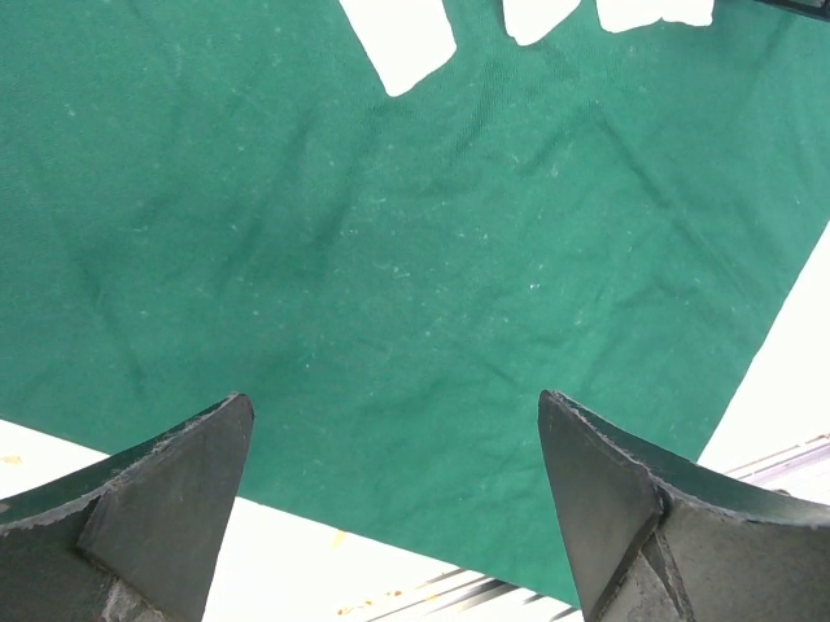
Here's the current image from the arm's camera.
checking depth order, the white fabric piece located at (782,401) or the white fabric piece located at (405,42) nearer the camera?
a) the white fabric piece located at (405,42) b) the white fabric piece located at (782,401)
a
